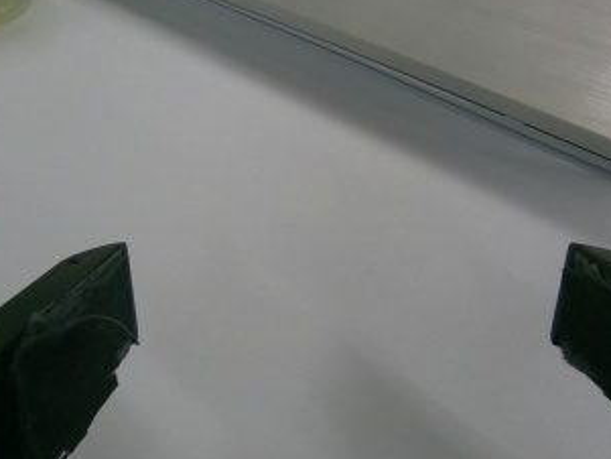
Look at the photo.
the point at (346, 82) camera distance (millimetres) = 241
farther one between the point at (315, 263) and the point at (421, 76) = point at (421, 76)
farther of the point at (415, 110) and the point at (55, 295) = point at (415, 110)
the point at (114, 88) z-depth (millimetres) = 250
